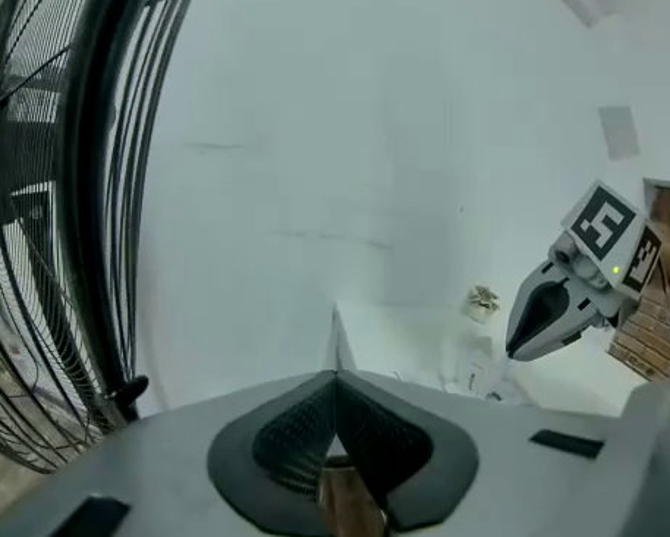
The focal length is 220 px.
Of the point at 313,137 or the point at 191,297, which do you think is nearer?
the point at 313,137

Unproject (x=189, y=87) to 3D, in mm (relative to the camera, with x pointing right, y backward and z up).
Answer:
(-275, -301, 346)

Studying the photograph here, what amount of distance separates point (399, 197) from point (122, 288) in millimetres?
649

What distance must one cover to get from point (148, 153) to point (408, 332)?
0.616 m

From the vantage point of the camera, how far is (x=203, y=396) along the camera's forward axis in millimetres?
498

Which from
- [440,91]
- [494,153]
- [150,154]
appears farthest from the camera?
[494,153]

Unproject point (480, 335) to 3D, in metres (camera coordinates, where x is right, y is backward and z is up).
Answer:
(0.351, -0.472, -0.162)

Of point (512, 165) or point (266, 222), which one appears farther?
point (512, 165)

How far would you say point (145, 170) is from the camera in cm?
33.2

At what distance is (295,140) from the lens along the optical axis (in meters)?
0.370

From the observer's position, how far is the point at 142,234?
365 mm

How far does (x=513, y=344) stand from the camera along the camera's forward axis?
7.84 inches

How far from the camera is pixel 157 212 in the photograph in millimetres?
360

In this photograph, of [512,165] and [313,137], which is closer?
[313,137]

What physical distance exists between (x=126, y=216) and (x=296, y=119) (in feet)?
1.308

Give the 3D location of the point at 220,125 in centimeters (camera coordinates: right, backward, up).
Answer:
(-21.1, -33.7, 26.5)

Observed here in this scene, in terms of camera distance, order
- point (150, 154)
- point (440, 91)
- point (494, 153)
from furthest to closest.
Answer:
point (494, 153) → point (440, 91) → point (150, 154)

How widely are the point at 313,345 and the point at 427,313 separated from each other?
0.278 m

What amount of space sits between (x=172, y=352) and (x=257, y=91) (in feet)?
1.989

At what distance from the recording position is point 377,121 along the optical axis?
1.248 feet

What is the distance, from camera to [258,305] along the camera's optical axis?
450 mm

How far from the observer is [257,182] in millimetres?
382

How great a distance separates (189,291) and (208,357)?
0.567 ft
